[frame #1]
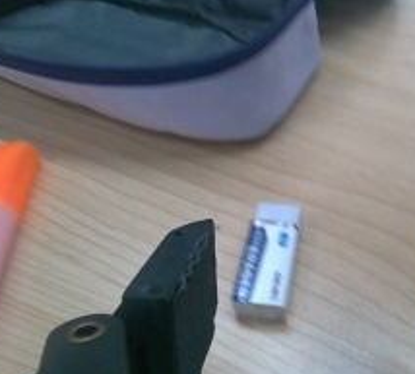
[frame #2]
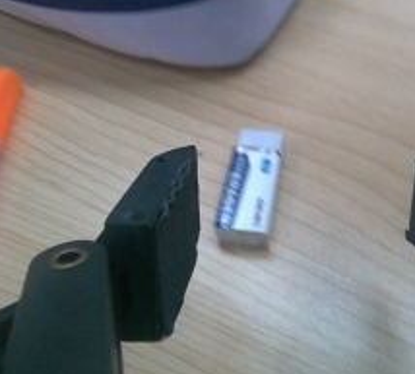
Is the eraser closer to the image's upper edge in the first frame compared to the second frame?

No.

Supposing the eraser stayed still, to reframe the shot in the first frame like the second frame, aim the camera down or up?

Down.

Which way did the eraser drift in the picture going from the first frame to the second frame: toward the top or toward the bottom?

Toward the top.

